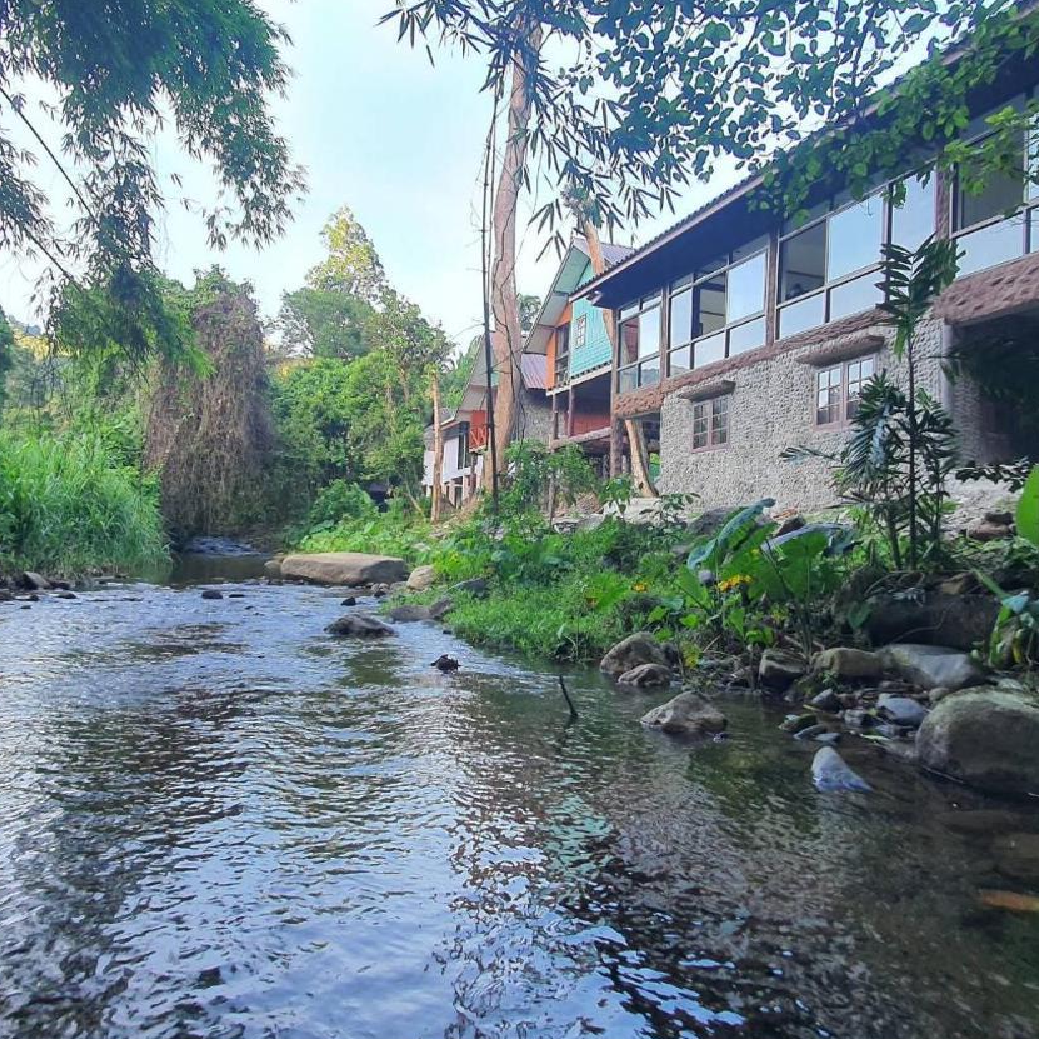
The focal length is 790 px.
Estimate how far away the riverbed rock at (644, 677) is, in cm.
526.6
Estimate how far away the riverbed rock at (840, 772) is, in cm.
321.2
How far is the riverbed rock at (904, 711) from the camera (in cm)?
399.8
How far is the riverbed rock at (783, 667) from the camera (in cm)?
494.9
